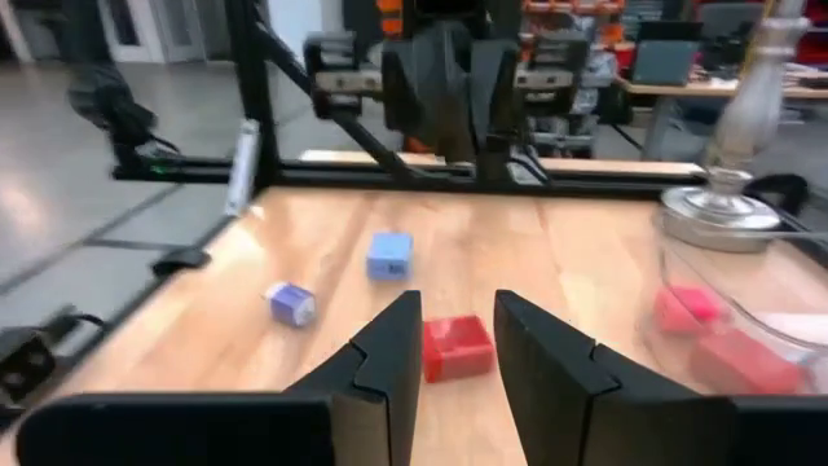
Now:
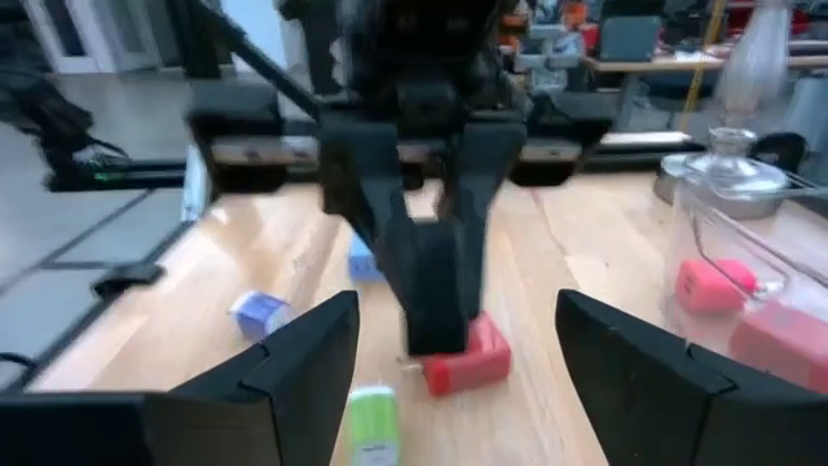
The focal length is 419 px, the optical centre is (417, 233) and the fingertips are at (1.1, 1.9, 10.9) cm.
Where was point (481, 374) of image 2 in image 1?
[466, 367]
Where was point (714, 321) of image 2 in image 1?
[679, 342]
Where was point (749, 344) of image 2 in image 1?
[703, 363]
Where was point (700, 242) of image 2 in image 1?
[666, 271]
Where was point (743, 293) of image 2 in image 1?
[694, 319]
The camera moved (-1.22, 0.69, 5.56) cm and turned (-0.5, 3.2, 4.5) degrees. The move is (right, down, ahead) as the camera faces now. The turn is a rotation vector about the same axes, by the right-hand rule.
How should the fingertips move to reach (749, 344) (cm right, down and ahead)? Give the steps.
Match in image 1: (703, 363)
Lens distortion: small
Without the rotation = (703, 363) rotated by (0.5, -3.2, -4.5) degrees = (678, 333)
Disparity in x = 678 - 749 = -71 px
Pixels from centre = 678 - 417 = 261 px
Depth = (focal length * move right - pixels from centre * move ahead) / disparity = (419 * (-1.22) - 261 * 5.56) / (-71) = (-511.18 - 1451.16) / (-71) = -1962.34 / (-71) = 27.6 cm
Right of the camera ≈ 22.3 cm
Down from the camera ≈ 7.4 cm
Offset = (right, down, depth) - fingertips = (22.3, 7.4, 27.6) - (1.1, 1.9, 10.9) = (21.2, 5.5, 16.7) cm
Between the fingers? no
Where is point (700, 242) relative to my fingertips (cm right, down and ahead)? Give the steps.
Match in image 1: (666, 271)
Lens distortion: small
Without the rotation = (666, 271) rotated by (0.5, -3.2, -4.5) degrees = (637, 248)
Disparity in x = 637 - 700 = -63 px
Pixels from centre = 637 - 417 = 220 px
Depth = (focal length * move right - pixels from centre * move ahead) / disparity = (419 * (-1.22) - 220 * 5.56) / (-63) = (-511.18 - 1223.2) / (-63) = -1734.38 / (-63) = 27.5 cm
Right of the camera ≈ 18.9 cm
Down from the camera ≈ 0.6 cm
Offset = (right, down, depth) - fingertips = (18.9, 0.6, 27.5) - (1.1, 1.9, 10.9) = (17.8, -1.3, 16.6) cm
Between the fingers? no
